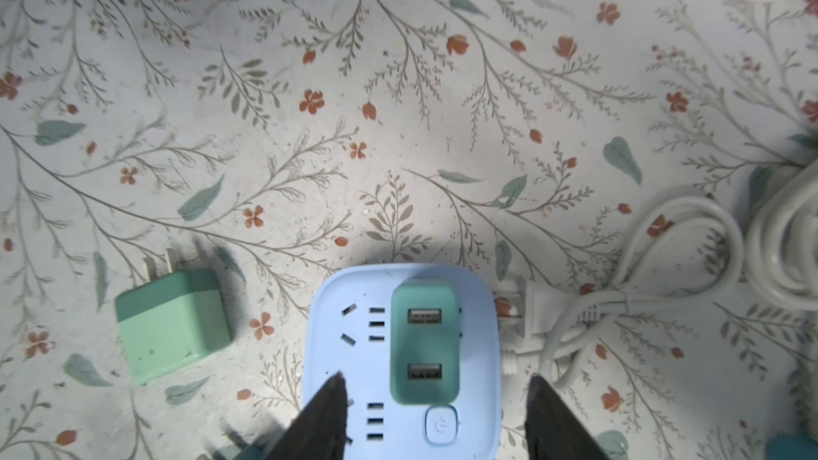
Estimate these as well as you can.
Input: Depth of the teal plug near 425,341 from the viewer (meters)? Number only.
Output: 0.119
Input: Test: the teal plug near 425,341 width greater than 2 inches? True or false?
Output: false
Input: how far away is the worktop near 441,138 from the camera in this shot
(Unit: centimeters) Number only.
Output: 21.2
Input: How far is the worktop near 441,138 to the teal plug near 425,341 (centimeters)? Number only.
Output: 12.9
